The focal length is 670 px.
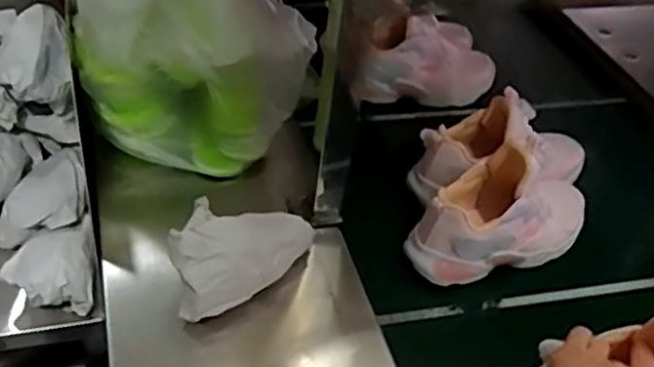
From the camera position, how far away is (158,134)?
2.407 ft

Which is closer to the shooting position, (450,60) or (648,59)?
(450,60)

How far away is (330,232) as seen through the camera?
721 millimetres

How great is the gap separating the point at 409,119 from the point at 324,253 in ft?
0.856

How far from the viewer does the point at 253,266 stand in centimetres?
57.3

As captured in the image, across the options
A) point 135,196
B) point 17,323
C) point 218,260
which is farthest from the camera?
point 135,196

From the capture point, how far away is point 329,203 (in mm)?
695

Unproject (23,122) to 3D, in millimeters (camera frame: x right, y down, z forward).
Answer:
(-353, -71, 762)

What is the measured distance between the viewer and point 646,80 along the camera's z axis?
4.105 feet

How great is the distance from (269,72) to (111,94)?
0.545 feet

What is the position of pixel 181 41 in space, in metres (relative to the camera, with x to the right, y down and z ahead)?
(-0.147, -0.142, 0.677)

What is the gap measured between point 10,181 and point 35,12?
0.695 feet

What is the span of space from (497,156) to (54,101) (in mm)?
482

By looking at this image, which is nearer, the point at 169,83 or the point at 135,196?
the point at 169,83

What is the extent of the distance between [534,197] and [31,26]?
58.1 centimetres

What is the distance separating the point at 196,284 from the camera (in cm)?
55.1

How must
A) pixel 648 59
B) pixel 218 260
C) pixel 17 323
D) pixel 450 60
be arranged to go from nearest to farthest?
pixel 218 260 < pixel 17 323 < pixel 450 60 < pixel 648 59

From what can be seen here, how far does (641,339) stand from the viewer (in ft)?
1.761

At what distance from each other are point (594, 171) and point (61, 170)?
71.4cm

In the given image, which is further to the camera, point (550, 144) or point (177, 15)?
point (550, 144)

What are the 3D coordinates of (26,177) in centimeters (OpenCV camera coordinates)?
(-32.5, -0.7, 70.6)

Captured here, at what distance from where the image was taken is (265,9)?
0.700m

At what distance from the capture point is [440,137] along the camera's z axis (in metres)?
0.731
